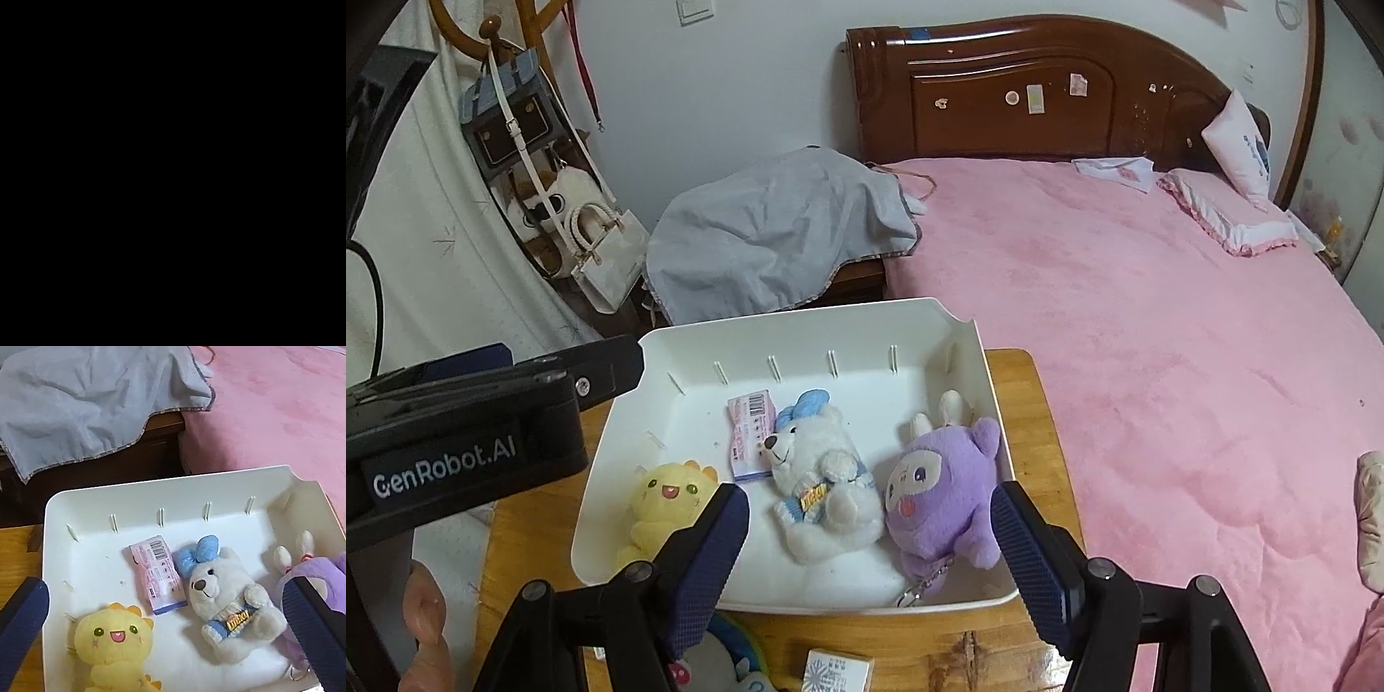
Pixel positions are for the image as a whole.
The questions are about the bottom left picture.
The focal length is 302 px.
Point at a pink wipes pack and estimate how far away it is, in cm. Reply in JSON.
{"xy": [156, 578], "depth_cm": 32.2}
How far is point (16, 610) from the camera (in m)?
0.085
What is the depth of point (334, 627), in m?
0.073
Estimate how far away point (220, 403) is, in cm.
71.2
